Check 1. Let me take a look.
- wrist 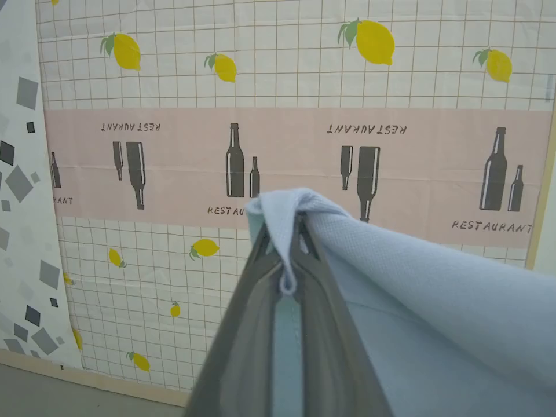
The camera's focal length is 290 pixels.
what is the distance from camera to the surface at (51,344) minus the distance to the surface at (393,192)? around 287mm
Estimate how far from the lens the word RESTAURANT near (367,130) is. around 638mm
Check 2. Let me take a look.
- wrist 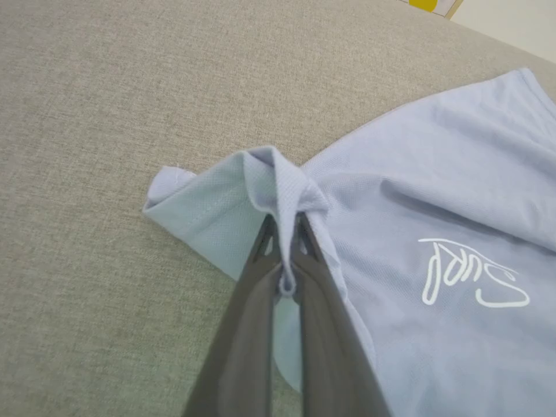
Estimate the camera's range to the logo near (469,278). around 158mm
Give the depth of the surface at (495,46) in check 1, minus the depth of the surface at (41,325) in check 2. 447mm
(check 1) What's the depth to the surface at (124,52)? around 680mm
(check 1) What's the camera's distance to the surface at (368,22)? around 589mm
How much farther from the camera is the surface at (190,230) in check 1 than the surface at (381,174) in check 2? 588mm
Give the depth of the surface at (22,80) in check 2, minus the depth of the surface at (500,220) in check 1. -478mm
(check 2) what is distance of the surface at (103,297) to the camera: around 126mm
